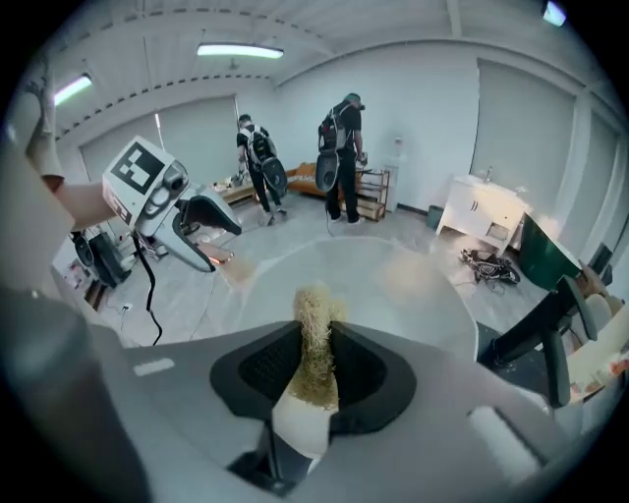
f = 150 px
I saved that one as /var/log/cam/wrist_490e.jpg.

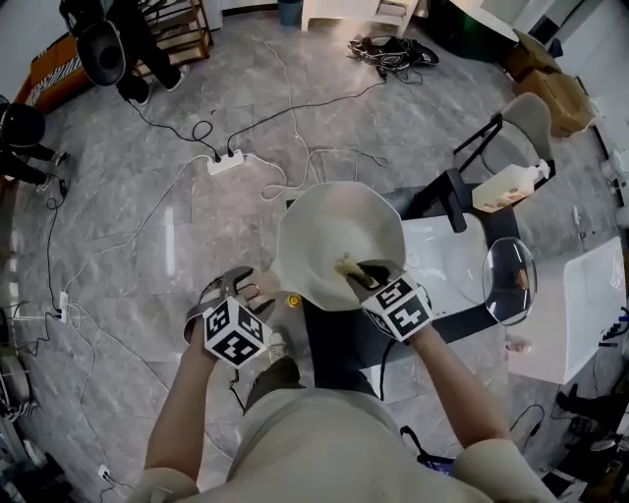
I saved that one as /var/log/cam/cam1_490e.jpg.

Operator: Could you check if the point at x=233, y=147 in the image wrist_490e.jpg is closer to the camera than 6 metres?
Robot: yes
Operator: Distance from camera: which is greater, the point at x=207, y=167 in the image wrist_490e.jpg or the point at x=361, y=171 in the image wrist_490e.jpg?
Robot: the point at x=207, y=167 in the image wrist_490e.jpg
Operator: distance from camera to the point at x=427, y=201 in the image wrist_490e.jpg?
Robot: about 2.03 metres
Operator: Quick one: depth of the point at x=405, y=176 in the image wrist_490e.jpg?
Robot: about 2.07 metres
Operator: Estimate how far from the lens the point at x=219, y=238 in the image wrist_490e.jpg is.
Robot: about 2.16 metres
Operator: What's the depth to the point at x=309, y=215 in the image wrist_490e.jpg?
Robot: about 2.47 metres
